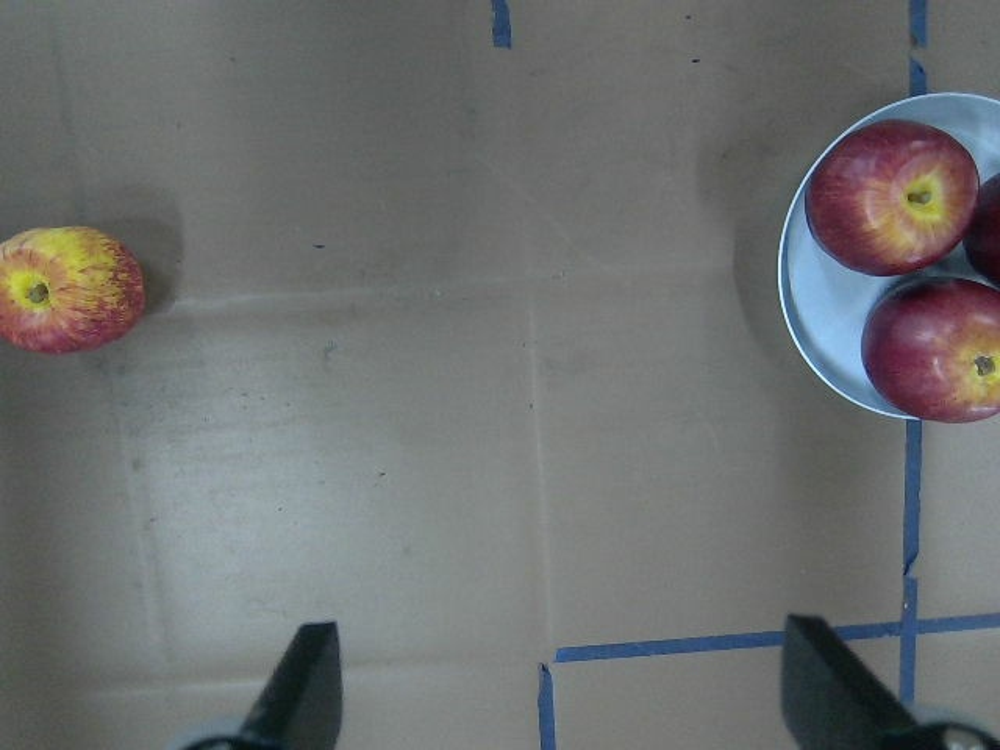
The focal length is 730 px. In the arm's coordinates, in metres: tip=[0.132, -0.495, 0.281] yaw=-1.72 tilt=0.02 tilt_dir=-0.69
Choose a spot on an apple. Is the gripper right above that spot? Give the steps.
Apple: at (891, 194)
Spot straight below the gripper: (519, 426)
Error right in the picture ≈ 0.184 m
Error up in the picture ≈ 0.124 m
Picture right, in the arm's axes = (cos(yaw), sin(yaw)) = (cos(-1.72), sin(-1.72)) = (-0.149, -0.989)
Picture up, in the arm's axes = (-sin(yaw), cos(yaw)) = (0.989, -0.149)
Move = error right * picture right + error up * picture up = 0.184 * (-0.149, -0.989) + 0.124 * (0.989, -0.149) = (0.095, -0.200) m
Target = tip + move = (0.132, -0.495) + (0.095, -0.200) = (0.227, -0.695) m
Length of the move = sqrt(0.095^2 + (-0.200)^2) = 0.221 m
Lined up (within 0.02 m)? 0.221 >= 0.02, so no
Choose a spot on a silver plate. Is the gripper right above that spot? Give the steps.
Silver plate: at (828, 297)
Spot straight below the gripper: (519, 426)
Error right in the picture ≈ 0.184 m
Error up in the picture ≈ 0.074 m
Picture right, in the arm's axes = (cos(yaw), sin(yaw)) = (cos(-1.72), sin(-1.72)) = (-0.149, -0.989)
Picture up, in the arm's axes = (-sin(yaw), cos(yaw)) = (0.989, -0.149)
Move = error right * picture right + error up * picture up = 0.184 * (-0.149, -0.989) + 0.074 * (0.989, -0.149) = (0.046, -0.193) m
Target = tip + move = (0.132, -0.495) + (0.046, -0.193) = (0.178, -0.688) m
Length of the move = sqrt(0.046^2 + (-0.193)^2) = 0.198 m
Lined up (within 0.02 m)? 0.198 >= 0.02, so no
